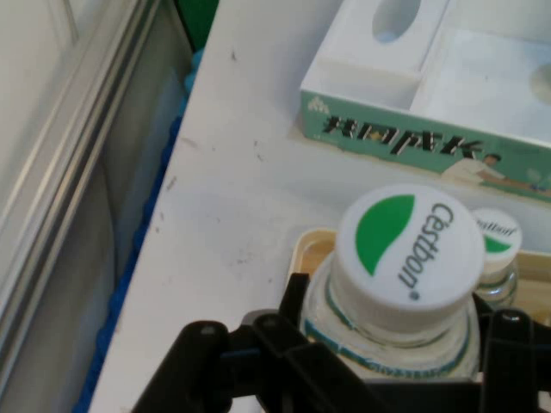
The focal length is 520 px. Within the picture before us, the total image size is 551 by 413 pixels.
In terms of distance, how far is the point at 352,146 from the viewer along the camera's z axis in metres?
0.54

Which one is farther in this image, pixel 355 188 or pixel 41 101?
pixel 41 101

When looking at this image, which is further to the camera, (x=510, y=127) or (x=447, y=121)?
(x=510, y=127)

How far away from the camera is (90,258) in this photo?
819 millimetres

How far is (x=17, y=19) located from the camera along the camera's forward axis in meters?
0.60

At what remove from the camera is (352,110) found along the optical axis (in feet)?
1.60

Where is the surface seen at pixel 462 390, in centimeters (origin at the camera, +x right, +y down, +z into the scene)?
(3.9, 3.8, 10.9)

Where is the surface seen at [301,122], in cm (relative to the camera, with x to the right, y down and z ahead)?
(2.8, -9.2, 57.4)

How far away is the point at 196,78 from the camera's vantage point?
63.3 centimetres

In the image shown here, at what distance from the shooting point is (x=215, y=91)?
2.022 ft

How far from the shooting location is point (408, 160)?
1.699 ft

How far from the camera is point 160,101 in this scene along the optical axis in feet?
3.26

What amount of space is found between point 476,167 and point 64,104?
48.3 centimetres

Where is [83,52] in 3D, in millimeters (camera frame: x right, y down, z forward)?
(-253, -203, 690)

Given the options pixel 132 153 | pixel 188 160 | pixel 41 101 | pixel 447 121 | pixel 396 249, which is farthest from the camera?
pixel 132 153

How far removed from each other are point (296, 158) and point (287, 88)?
0.10 metres

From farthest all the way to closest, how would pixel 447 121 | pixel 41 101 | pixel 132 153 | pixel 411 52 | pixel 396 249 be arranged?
pixel 132 153
pixel 41 101
pixel 411 52
pixel 447 121
pixel 396 249

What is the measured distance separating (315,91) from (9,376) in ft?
1.43

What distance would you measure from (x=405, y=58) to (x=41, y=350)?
60.6 cm

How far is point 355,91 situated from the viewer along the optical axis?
523 mm

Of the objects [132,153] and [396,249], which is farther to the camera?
[132,153]

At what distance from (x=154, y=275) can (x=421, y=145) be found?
0.28m

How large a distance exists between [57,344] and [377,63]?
23.40 inches
